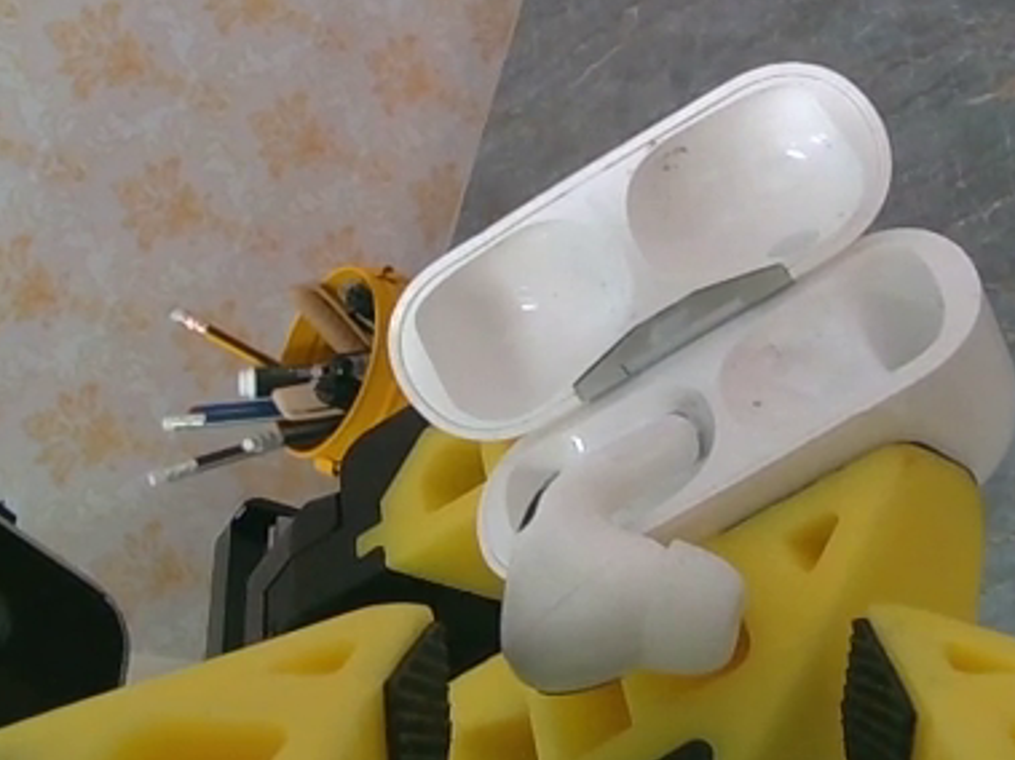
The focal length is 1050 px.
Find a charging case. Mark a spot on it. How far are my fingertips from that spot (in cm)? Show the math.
Where the fingertips would meet: at (646, 652), depth: about 9.3 cm
Charging case: at (694, 282), depth: about 11.3 cm
Forward = object depth - fingertip depth = 11.3 - 9.3 = 2.0 cm
Right of the fingertips: about 0.5 cm
Down from the fingertips: about -3.3 cm
Total distance = sqrt(forward^2 + right^2 + down^2) = sqrt(2.0^2 + 0.5^2 + (-3.3)^2) = 3.9 cm
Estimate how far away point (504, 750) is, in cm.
10.6
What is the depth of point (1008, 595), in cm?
35.8
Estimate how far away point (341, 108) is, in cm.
70.8
